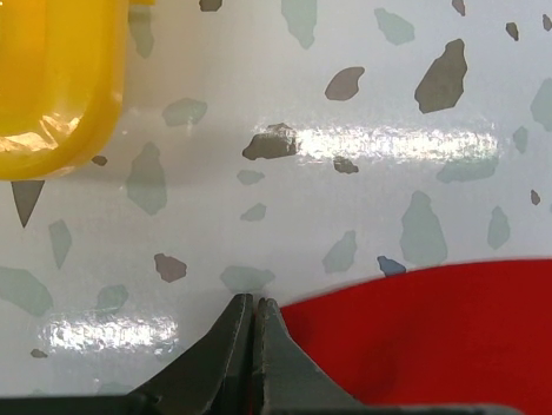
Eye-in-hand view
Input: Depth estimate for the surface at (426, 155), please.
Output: Its depth is about 15.0 centimeters.
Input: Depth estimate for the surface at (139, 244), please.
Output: Its depth is about 14.7 centimeters.
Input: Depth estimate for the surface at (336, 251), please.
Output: Its depth is about 15.1 centimeters.
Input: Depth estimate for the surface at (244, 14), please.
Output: Its depth is about 14.4 centimeters.
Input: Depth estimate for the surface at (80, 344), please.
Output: Its depth is about 14.8 centimeters.
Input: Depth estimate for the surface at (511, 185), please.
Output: Its depth is about 15.2 centimeters.
